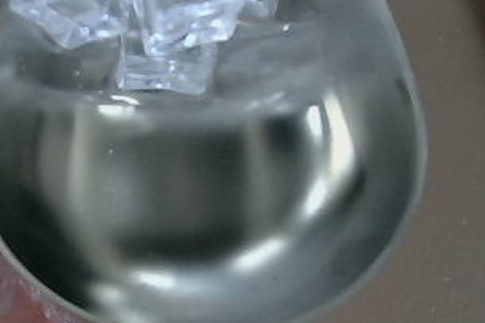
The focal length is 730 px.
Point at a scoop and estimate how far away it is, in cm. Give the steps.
Location: (197, 225)
Edge pixels: (77, 313), (424, 147)
Apparent size = √((424 - 77)² + (313 - 147)²) = 385 px
True size ≈ 9.4 cm
Depth = focal length × true size / apparent size = 730 × 9.4 / 385 = 17.8 cm
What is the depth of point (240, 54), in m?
0.184
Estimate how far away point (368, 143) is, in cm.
17.6
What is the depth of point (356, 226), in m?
0.174
